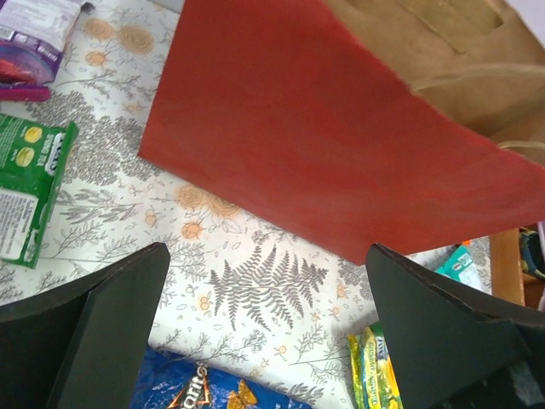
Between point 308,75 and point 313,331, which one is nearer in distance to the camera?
point 308,75

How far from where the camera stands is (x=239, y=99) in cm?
21.4

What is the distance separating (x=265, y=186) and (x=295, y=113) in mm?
113

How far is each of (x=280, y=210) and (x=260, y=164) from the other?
0.284ft

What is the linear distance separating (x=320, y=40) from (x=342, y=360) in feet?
1.237

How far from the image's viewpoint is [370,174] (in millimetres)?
259

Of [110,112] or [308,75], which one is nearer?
[308,75]

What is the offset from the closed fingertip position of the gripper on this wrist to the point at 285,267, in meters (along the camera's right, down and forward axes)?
(0.017, 0.053, 0.261)

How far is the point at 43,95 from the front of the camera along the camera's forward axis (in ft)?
1.039

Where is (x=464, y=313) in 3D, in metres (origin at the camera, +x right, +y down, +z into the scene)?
(0.044, 0.024, 0.077)

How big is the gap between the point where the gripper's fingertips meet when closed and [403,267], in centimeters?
6.0

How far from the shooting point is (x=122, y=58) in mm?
382

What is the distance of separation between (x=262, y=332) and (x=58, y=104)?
32.9 cm

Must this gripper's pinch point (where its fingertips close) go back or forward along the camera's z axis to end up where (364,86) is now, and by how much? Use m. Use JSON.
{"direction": "forward", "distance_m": 0.035}

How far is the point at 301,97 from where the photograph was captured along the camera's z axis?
0.206 metres

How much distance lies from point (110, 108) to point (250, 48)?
252 millimetres

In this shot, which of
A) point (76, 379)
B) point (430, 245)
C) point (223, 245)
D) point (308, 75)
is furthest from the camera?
point (223, 245)

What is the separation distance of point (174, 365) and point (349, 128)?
259mm

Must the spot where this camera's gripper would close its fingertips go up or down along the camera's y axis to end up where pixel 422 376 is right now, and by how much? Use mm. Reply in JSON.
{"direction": "down", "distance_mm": 31}

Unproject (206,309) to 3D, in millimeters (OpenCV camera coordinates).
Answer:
(-74, 108, 356)

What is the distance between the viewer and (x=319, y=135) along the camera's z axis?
23.4cm

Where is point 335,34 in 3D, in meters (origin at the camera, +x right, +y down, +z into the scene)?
(0.029, -0.082, 0.155)

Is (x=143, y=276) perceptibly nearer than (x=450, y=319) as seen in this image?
No

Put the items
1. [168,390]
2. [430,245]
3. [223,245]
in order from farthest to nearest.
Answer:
[223,245]
[430,245]
[168,390]

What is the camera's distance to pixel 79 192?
1.079 ft

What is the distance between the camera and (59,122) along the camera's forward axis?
1.102 ft

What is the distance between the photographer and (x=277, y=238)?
1.361 ft
